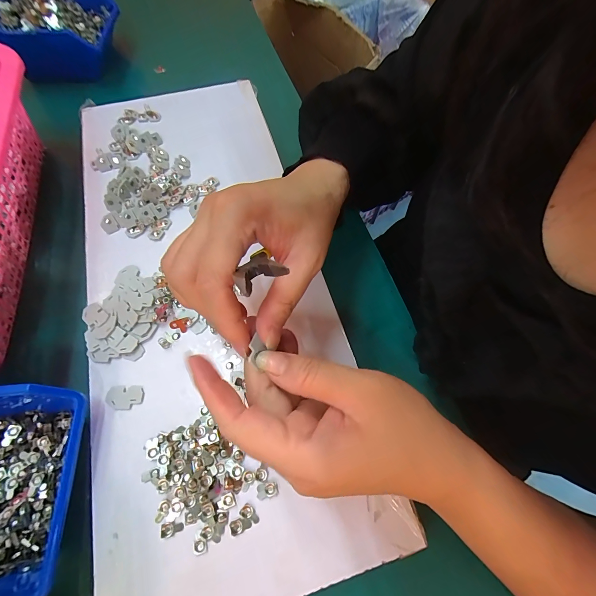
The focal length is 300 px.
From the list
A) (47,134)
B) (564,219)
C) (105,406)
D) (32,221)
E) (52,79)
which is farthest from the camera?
(47,134)

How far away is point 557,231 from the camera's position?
0.17m

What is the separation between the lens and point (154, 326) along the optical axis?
252mm

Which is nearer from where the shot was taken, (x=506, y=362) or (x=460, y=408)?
(x=506, y=362)

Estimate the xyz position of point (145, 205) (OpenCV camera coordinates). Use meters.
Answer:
(-0.147, -0.089, 0.291)

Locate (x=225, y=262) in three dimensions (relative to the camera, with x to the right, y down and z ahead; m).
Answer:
(-0.036, -0.018, 0.151)

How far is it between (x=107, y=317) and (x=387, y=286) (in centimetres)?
25.4

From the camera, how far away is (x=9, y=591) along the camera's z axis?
7.27 inches

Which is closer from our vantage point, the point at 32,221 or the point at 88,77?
the point at 32,221

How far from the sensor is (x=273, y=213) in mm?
165

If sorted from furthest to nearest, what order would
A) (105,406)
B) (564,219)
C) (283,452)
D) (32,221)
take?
(32,221) > (105,406) > (564,219) > (283,452)

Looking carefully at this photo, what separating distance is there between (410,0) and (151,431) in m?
1.56

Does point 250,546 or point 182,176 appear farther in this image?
point 182,176

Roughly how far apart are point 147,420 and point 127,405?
20 millimetres

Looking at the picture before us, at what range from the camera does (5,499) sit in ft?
0.67

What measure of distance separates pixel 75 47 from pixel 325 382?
19.00 inches

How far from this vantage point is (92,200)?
0.30 meters

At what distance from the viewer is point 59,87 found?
415 mm

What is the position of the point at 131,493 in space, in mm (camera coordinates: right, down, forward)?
(-114, 134, 207)

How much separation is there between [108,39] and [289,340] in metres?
0.49

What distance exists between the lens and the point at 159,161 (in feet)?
1.05

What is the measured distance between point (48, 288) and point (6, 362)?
0.08 metres

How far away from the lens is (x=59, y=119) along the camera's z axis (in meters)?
0.46
